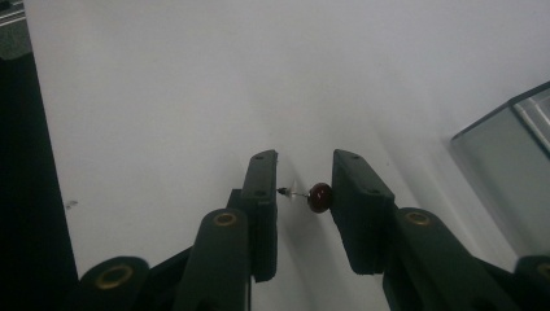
measured depth of point (340, 185) (cm) = 9
larger camera distance point (125, 131) or the dark red bead @ (319, 197) = point (125, 131)
depth to point (528, 233) (cm) = 11
range to point (354, 115) (cm) = 14
measured depth of point (461, 183) (cm) = 13
point (96, 82) camera depth (cm) = 14
point (481, 51) range from camera (cm) = 15
